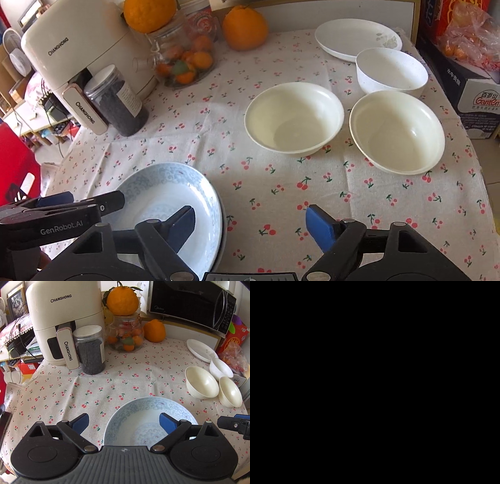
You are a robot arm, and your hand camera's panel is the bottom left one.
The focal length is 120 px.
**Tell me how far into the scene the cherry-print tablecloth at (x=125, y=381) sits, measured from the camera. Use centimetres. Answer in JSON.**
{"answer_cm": 26.5}

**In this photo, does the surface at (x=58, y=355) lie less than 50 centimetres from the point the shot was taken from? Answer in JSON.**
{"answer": true}

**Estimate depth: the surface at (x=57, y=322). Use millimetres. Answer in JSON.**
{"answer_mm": 198}

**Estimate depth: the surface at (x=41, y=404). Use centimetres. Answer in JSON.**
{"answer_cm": 21.6}

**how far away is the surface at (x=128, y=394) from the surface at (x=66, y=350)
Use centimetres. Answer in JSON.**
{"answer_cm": 16.1}

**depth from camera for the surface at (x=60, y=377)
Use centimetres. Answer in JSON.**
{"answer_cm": 26.7}

